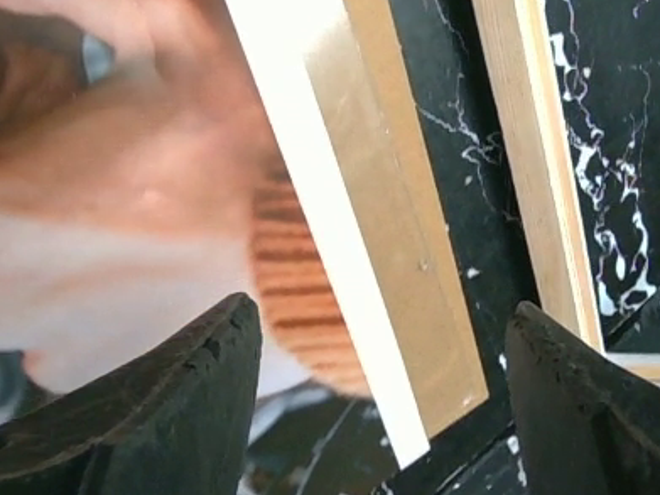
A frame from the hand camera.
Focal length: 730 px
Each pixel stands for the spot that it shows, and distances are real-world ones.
From pixel [606, 119] to pixel [588, 397] it is 10 inches.
The direct distance between pixel [618, 228] and pixel [70, 440] works out to 13 inches.
Measured in 3D, the distance from pixel [508, 429] to pixel [201, 375] is 12 inches.
The distance from the camera to pixel [508, 429] is 15 inches.
